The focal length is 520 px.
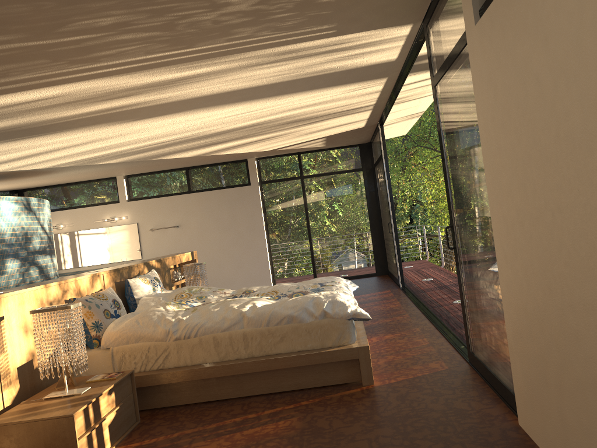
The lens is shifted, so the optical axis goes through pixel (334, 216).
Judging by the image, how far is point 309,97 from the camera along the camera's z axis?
4.92 metres

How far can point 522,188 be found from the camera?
6.99ft

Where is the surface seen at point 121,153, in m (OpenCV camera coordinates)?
(-2.05, -0.60, 4.95)

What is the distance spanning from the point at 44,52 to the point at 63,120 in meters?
1.14

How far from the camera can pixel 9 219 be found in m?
4.50

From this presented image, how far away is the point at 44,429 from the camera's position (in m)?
2.62

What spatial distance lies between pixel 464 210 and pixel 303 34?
1.51 metres

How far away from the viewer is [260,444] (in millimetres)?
2776

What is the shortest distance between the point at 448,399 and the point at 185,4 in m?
2.59

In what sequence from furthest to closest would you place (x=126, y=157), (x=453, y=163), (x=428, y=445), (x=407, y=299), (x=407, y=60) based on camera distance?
(x=407, y=299) > (x=126, y=157) > (x=407, y=60) > (x=453, y=163) > (x=428, y=445)

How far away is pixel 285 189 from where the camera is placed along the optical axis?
964 cm

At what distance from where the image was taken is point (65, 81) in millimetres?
2929

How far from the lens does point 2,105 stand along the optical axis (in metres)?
2.99

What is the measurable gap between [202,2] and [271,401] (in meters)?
2.48

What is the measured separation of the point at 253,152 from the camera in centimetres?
721

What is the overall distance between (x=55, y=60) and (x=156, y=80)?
2.45 ft

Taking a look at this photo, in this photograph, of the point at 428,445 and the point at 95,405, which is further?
the point at 95,405

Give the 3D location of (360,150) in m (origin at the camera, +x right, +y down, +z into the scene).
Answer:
(0.48, -1.24, 9.64)

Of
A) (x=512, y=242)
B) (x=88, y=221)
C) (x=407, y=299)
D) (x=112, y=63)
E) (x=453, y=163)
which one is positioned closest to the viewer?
(x=512, y=242)

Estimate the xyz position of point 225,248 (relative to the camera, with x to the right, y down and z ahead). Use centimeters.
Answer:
(-202, 60, 953)

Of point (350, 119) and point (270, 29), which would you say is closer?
point (270, 29)

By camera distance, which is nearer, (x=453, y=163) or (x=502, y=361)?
(x=502, y=361)

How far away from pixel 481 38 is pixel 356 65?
2.04m
